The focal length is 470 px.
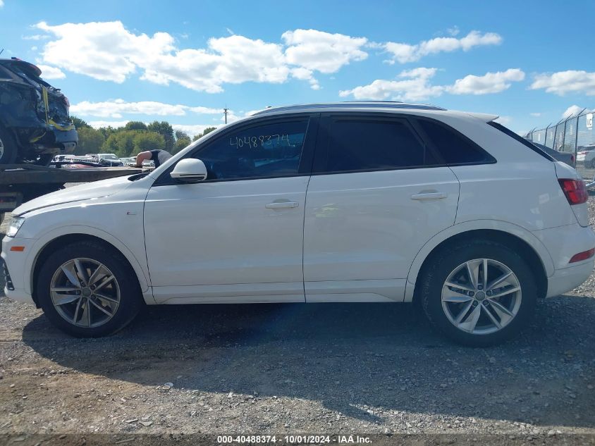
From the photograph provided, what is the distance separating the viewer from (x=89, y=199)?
156 inches

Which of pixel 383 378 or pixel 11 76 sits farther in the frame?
pixel 11 76

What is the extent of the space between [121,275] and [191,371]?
3.41 ft

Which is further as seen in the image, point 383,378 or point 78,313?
point 78,313

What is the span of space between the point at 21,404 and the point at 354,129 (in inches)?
121

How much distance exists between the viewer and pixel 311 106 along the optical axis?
13.3 ft

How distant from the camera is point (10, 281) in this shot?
13.3 ft

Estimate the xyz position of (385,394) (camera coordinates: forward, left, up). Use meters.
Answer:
(3.06, -0.57, -1.12)

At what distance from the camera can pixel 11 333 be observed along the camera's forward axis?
4.22 m

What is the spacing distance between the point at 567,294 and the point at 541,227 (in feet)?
5.76

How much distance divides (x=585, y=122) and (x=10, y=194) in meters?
15.0

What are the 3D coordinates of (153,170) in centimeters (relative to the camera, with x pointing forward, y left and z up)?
(404, 124, 45)

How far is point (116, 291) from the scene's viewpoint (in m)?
3.96

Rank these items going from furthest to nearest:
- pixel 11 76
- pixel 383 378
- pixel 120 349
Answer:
pixel 11 76
pixel 120 349
pixel 383 378

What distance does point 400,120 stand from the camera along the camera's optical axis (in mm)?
3802

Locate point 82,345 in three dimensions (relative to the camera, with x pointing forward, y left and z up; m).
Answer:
(3.93, 1.80, -1.03)

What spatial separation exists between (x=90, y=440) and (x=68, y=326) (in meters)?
1.57

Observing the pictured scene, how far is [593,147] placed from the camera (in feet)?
49.1

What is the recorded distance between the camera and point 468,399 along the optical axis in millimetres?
2986

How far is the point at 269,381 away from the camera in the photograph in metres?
3.26

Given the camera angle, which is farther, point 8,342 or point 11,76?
point 11,76

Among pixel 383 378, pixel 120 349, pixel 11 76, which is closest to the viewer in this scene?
pixel 383 378

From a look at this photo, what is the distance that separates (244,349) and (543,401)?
2.15 metres
